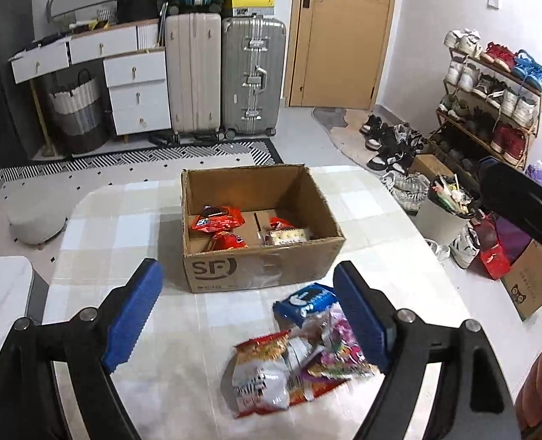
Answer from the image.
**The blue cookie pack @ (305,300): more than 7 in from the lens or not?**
Yes.

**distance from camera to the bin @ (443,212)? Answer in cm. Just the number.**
93.9

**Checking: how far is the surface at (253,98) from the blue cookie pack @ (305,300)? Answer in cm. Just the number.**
145.5

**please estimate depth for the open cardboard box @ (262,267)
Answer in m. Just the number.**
0.341

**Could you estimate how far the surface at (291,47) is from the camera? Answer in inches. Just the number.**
74.4

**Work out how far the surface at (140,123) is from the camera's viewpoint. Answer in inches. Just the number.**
55.9

